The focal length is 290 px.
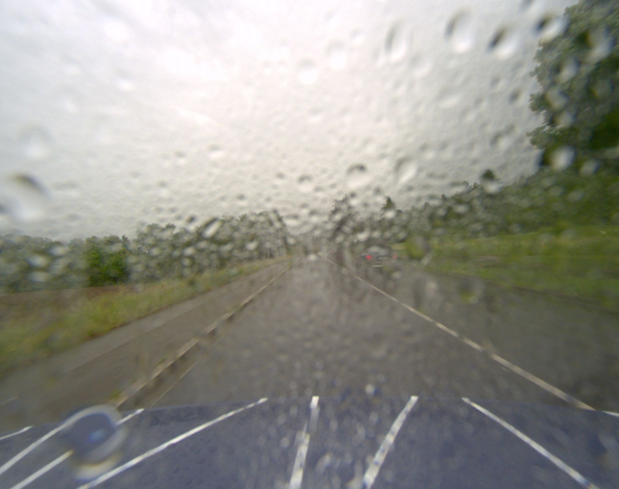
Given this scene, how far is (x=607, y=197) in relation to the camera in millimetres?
53699

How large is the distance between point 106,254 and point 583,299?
93.8m

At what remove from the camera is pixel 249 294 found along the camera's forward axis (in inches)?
404

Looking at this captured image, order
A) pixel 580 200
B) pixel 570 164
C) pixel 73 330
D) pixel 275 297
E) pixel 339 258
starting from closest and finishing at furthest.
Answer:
pixel 73 330 → pixel 275 297 → pixel 570 164 → pixel 339 258 → pixel 580 200

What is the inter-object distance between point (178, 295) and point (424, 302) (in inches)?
296

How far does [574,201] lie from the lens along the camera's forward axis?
209 ft

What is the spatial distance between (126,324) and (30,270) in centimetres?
9082

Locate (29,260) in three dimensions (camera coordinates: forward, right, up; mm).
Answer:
(70788, -66427, -3965)

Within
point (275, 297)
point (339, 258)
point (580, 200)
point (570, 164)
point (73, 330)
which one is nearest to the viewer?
point (73, 330)

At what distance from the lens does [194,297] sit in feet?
31.7

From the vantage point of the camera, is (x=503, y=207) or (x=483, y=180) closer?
(x=503, y=207)

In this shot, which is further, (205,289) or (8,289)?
(8,289)

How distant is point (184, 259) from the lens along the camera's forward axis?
177 ft

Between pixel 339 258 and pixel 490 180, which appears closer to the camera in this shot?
pixel 339 258

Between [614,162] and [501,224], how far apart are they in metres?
68.4

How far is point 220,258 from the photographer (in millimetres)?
56737

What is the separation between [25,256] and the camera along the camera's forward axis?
71669mm

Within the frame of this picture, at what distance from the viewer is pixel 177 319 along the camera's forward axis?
6.79 m

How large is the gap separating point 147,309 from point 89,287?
72512 mm

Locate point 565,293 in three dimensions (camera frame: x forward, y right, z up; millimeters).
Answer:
(7406, 6618, -1276)

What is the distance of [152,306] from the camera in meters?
7.62

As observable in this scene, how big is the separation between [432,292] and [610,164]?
10.3 m

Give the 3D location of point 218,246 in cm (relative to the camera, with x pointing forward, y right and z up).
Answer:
(5561, -1734, -43)
